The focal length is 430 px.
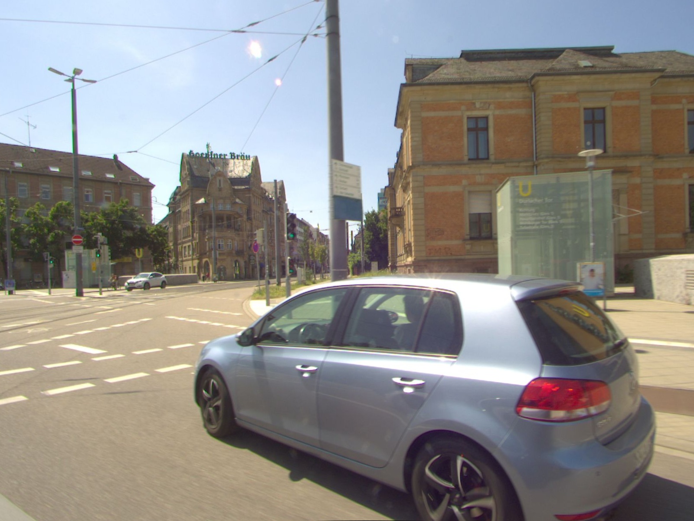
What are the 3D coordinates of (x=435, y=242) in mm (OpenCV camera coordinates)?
(4980, -983, 23632)

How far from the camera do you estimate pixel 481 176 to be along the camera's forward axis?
23.5 meters

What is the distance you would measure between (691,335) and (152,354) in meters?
9.90

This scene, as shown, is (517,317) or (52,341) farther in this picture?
(52,341)

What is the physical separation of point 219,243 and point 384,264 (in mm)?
31354

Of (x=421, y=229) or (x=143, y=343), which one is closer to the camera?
(x=143, y=343)

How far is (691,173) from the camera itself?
75.1 ft

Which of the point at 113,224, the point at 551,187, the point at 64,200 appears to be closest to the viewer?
the point at 551,187

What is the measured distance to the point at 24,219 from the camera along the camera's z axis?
5436 cm

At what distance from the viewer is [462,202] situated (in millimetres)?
23588

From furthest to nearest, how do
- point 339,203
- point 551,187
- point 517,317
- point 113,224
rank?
point 113,224
point 551,187
point 339,203
point 517,317

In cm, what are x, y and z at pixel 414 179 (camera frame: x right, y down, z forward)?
(377, -433, 2366)

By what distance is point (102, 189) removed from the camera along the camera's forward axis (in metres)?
68.4

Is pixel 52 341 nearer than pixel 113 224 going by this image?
Yes

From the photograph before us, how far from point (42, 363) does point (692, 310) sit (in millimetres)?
14329

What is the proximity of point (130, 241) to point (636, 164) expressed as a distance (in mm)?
64175

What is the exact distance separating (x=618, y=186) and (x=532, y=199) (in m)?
11.2

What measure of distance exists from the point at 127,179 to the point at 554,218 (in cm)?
7160

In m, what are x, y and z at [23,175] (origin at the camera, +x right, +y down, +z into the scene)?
(-44.95, -11.38, 61.92)

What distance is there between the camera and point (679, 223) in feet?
75.0

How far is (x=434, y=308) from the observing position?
3.55m

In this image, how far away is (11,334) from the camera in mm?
10521

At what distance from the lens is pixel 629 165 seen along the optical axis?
2233 cm
